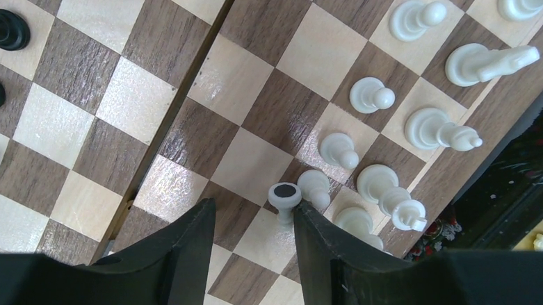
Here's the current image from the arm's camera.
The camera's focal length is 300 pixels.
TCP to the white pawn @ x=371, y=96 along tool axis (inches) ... 1
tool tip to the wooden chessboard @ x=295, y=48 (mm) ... 76
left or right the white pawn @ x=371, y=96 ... right
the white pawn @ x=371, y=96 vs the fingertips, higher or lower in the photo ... higher
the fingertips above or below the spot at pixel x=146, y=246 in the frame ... above
